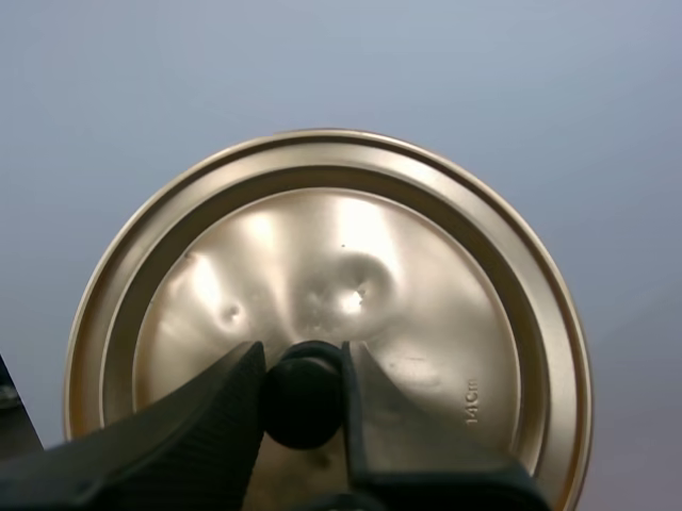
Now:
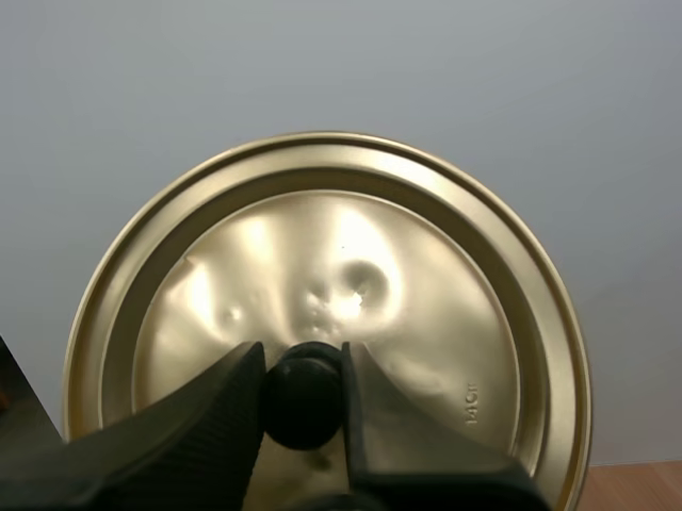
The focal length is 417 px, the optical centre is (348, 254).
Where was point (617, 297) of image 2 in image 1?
[617, 347]
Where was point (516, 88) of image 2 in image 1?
[516, 145]
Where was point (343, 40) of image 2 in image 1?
[355, 97]
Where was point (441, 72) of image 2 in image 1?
[446, 129]
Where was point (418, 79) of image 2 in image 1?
[424, 134]
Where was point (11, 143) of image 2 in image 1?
[38, 180]
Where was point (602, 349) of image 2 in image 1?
[604, 400]
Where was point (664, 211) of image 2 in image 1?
[661, 264]
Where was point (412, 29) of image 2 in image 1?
[420, 89]
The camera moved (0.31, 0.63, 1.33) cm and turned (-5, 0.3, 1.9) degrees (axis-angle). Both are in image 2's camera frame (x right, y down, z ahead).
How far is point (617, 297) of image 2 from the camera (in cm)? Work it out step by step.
In image 1: (617, 347)
Lens distortion: small
Without the rotation = (617, 347) rotated by (5, -0.3, -1.9) degrees = (612, 300)
Disparity in x = 612 - 617 = -5 px, too small to triangulate
Estimated depth ~ 46.6 cm
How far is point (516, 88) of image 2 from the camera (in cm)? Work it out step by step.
In image 1: (516, 145)
Lens distortion: small
Without the rotation = (516, 145) rotated by (5, -0.3, -1.9) degrees = (514, 100)
Disparity in y = 100 - 88 = 12 px
Pixels from centre = 100 - 254 = -154 px
Depth = (focal length * move down - pixels from centre * move ahead) / disparity = (417 * 0.63 - (-154) * 1.33) / 12 = (262.71 - (-204.82)) / 12 = 467.53 / 12 = 39.0 cm
